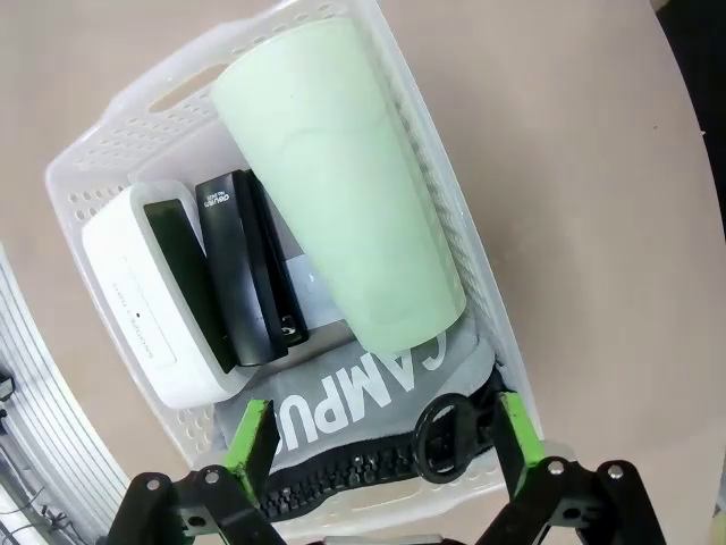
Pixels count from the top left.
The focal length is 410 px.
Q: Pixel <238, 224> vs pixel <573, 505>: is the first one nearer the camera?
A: no
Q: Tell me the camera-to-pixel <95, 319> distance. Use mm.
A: The depth is 270 millimetres.
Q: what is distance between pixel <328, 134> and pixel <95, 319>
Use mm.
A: Roughly 240 millimetres in a straight line.
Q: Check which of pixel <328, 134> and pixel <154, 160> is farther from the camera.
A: Pixel <154, 160> sits farther back.
